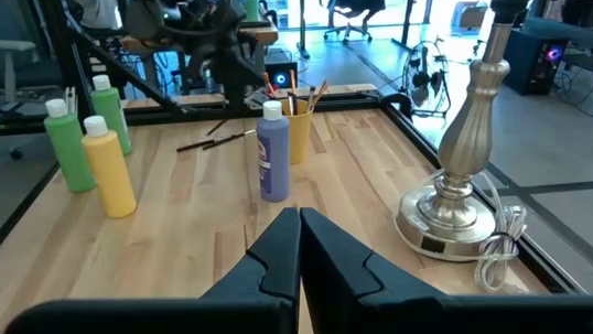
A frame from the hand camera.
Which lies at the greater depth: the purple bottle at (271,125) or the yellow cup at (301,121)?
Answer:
The yellow cup
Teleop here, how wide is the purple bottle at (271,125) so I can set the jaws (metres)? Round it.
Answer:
0.05 m
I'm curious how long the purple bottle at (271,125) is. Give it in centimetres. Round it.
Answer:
16 cm
